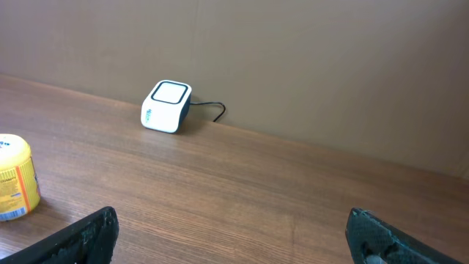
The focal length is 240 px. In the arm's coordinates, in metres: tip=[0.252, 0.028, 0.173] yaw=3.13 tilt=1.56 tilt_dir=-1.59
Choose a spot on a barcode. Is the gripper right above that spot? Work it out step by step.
Barcode: at (13, 215)
Going straight down, the gripper lands: below the image
Gap right in the image ~ -0.231 m
Gap up in the image ~ 0.136 m
Image right, in the arm's axes = (cos(yaw), sin(yaw)) = (cos(3.13), sin(3.13)) = (-1.000, 0.012)
Image up, in the arm's axes = (-sin(yaw), cos(yaw)) = (-0.012, -1.000)
Move = gap right * image right + gap up * image up = -0.231 * (-1.000, 0.012) + 0.136 * (-0.012, -1.000) = (0.229, -0.139) m
Goal = tip + move = (0.252, 0.028) + (0.229, -0.139) = (0.481, -0.111) m
Length of the move = sqrt(0.229**2 + (-0.139)**2) = 0.268 m
Lined up (within 0.02 m)? 0.268 >= 0.02, so no
